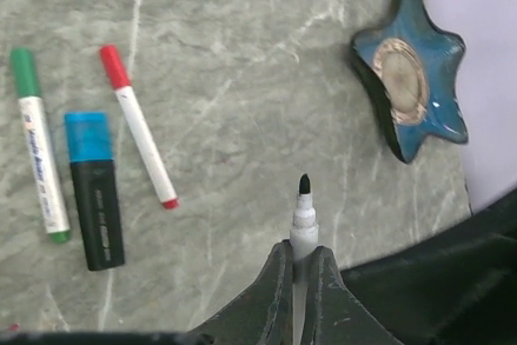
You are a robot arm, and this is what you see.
Told to pick the object farther left in the photo, which should the robot choose: the blue cap located at (x=88, y=137) or the thin white pen located at (x=303, y=225)?
Options: the thin white pen | the blue cap
the blue cap
Want the red-capped pen located at (x=141, y=133) closer to the image centre? Push it from which side, right or left?
Options: left | right
left
Name the side of the red-capped pen located at (x=141, y=133) where the green-capped pen located at (x=40, y=152) isn't, right or left.
Options: left | right
right
If the camera may only move in a straight line, which of the red-capped pen located at (x=141, y=133) or the thin white pen located at (x=303, y=225) is the shorter trip to bump?
Options: the thin white pen | the red-capped pen
the thin white pen
Suppose the blue cap located at (x=88, y=137) is centered in the frame; which way should the camera turn to center the thin white pen located at (x=303, y=225) instead, left or right?
Options: left | right
right
Relative to the green-capped pen located at (x=40, y=152), does the thin white pen located at (x=303, y=225) belong to the foreground or the background of the shot?
Options: the foreground | the background
the foreground
